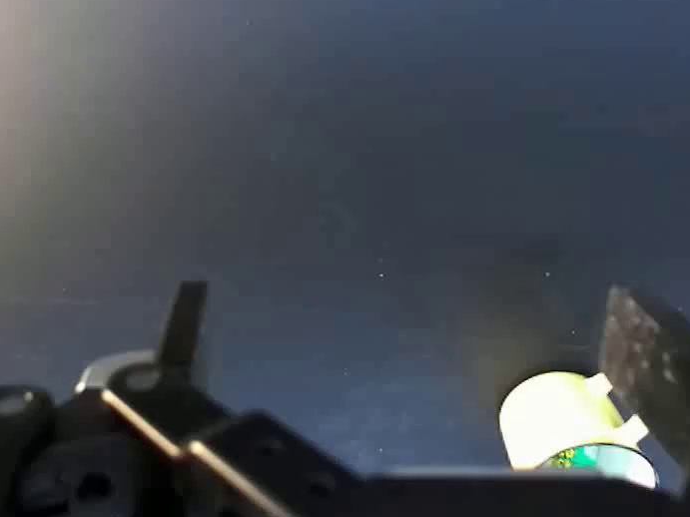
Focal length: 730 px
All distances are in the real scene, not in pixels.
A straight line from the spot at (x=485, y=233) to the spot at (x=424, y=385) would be 5.6 inches long.
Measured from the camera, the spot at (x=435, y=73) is 18.6 inches away.
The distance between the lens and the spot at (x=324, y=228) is 20.6 inches.
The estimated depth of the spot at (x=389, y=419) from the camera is 24.3 inches.
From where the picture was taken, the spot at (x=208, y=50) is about 17.9 inches away.
